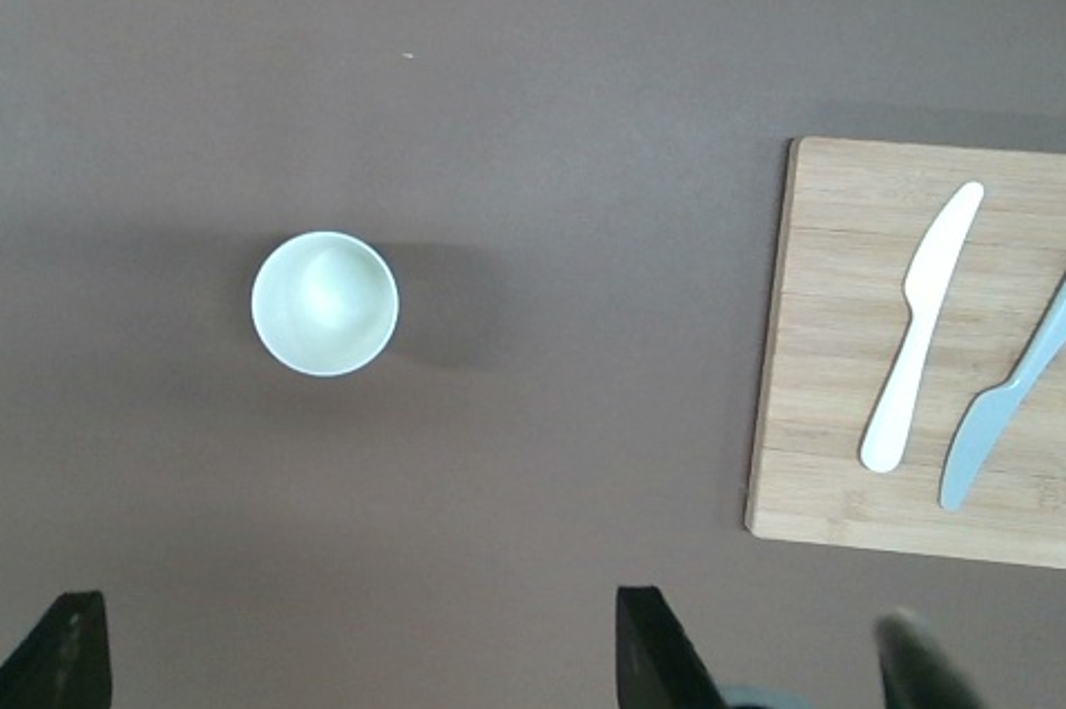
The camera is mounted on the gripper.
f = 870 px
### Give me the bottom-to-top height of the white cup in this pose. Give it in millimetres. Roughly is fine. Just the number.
60

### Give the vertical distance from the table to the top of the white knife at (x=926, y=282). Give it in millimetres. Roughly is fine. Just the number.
15

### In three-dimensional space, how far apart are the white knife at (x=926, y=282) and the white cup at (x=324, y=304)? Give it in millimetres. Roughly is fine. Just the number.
354

